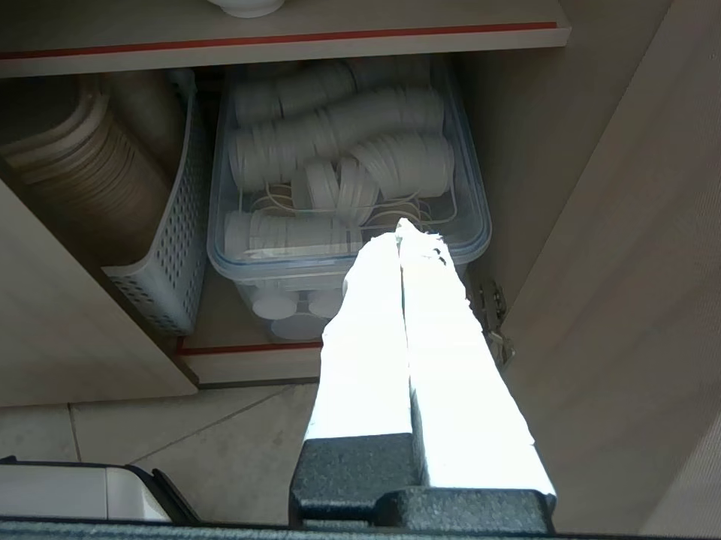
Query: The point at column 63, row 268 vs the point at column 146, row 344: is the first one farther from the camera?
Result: No
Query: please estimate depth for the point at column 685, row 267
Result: That's 265mm.
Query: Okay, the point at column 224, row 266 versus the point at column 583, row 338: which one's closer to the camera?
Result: Going with the point at column 583, row 338.
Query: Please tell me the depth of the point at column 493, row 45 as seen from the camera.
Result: It's 380mm away.
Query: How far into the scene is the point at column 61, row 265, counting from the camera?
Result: That's 389mm.
